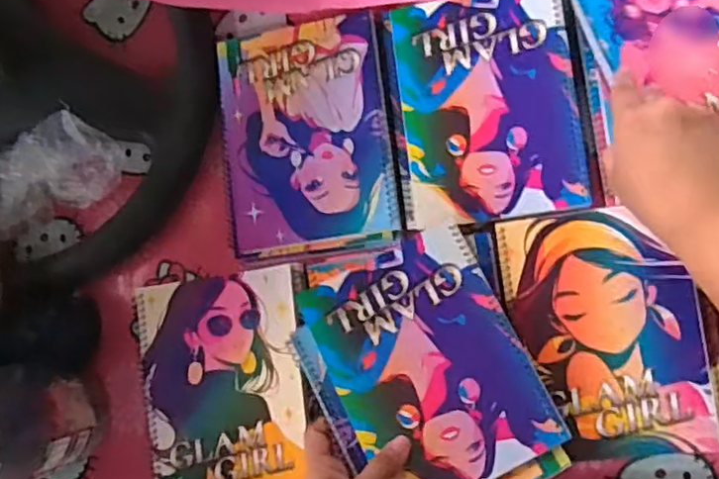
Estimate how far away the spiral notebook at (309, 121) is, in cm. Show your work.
Edge pixels: (290, 26), (320, 250)
Actual size ≈ 20.3 cm
Size in the image = sqrt((320 - 290)^2 + (250 - 26)^2) = 226 px
Focal length ≈ 640 px
Distance = focal length * actual size / size in the image = 640 * 20.3 / 226 = 57.5 cm
